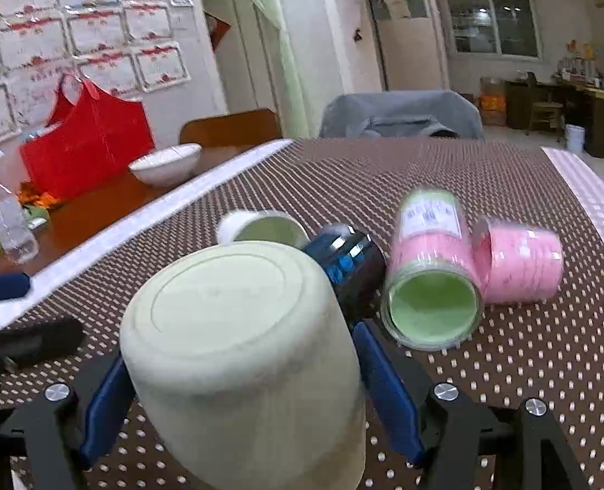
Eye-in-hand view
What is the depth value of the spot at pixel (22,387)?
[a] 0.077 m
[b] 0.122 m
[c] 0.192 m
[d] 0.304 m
c

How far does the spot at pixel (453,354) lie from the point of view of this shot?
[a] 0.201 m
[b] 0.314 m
a

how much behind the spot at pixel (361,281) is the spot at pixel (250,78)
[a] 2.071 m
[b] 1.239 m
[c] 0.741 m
a

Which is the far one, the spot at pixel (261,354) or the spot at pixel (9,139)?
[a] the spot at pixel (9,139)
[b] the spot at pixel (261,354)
a

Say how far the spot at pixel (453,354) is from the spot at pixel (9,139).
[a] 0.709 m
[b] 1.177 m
b

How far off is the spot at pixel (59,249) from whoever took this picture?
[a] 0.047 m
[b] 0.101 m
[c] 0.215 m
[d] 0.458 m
d

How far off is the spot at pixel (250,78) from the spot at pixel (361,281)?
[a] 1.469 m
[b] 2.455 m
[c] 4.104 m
b

